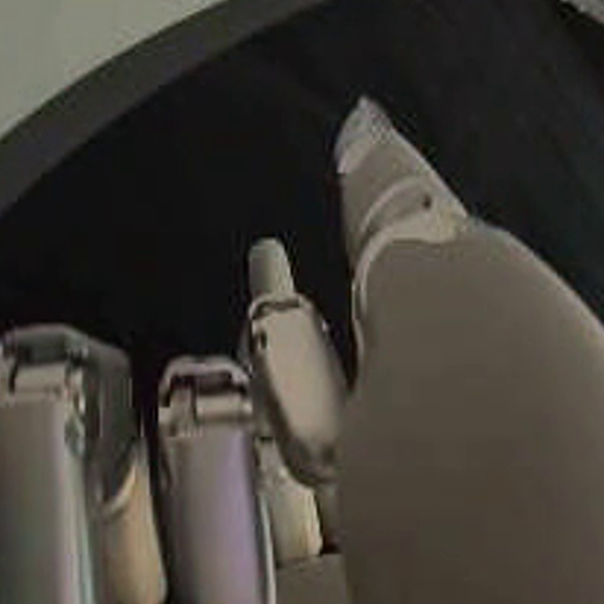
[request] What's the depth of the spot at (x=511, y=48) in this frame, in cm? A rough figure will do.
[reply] ~138 cm
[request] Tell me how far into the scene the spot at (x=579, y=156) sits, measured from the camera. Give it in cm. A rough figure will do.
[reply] ~140 cm
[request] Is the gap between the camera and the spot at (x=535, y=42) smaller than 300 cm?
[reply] yes
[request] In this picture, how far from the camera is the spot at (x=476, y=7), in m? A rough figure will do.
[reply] ~1.35 m
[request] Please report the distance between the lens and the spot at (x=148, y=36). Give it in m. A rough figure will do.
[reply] ~0.25 m
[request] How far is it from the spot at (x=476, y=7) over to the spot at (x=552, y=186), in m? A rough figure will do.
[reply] ~0.68 m
